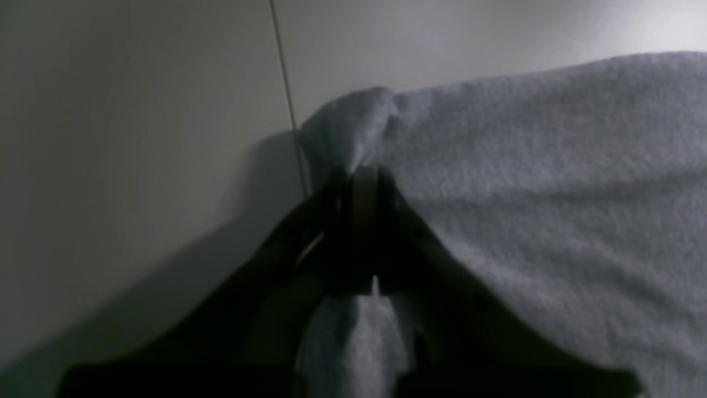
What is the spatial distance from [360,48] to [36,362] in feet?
0.552

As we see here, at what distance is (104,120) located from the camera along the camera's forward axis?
0.107 metres

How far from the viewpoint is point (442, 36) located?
0.411ft

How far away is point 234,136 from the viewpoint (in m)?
0.114

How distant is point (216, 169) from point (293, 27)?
0.064m

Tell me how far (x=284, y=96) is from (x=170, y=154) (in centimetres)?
4.7

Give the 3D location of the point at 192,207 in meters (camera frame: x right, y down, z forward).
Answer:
(-0.062, 0.002, 0.112)

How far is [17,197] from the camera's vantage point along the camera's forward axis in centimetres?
10.3

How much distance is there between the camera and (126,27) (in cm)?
10.9

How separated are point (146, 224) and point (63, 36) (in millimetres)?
74

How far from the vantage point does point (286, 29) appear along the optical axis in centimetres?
11.8

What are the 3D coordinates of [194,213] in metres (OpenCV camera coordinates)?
(-0.062, 0.004, 0.112)

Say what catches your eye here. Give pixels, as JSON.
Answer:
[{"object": "T-shirt", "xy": [553, 166]}]

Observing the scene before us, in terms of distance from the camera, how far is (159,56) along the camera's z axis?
110 millimetres

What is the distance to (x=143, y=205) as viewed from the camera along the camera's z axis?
109 millimetres
